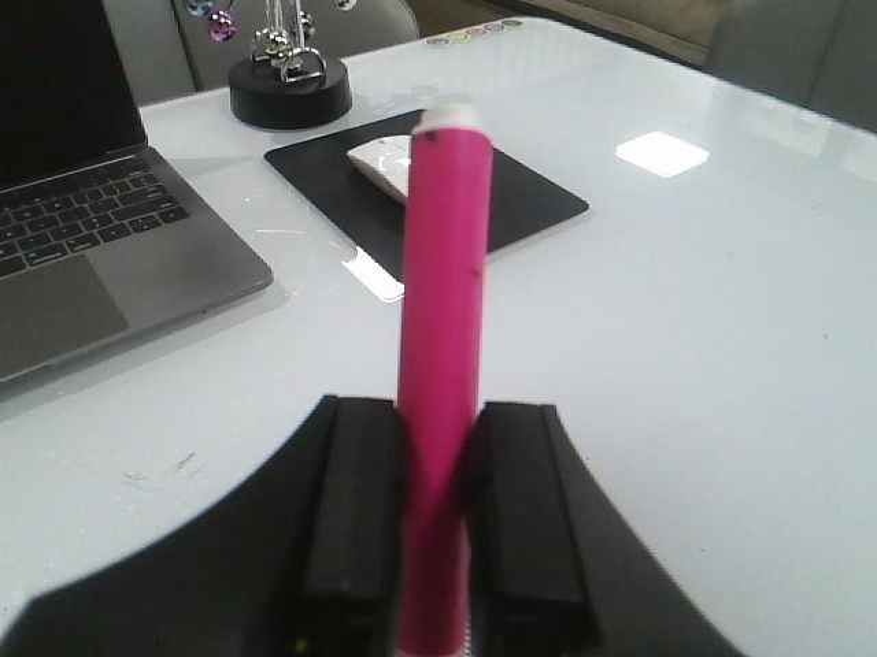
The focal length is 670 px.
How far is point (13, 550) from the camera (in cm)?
27.2
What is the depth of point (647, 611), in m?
0.070
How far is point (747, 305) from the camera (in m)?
0.401
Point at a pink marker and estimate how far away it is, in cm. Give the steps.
Pixel: (452, 151)
Endpoints: (399, 378), (477, 383)
Apparent span = √((477 − 399)² + (383 − 378)²) = 78 px
Physical span ≈ 1.3 cm
Distance = focal length × physical span ÷ apparent span = 670 × 1.3 ÷ 78 = 11.2 cm
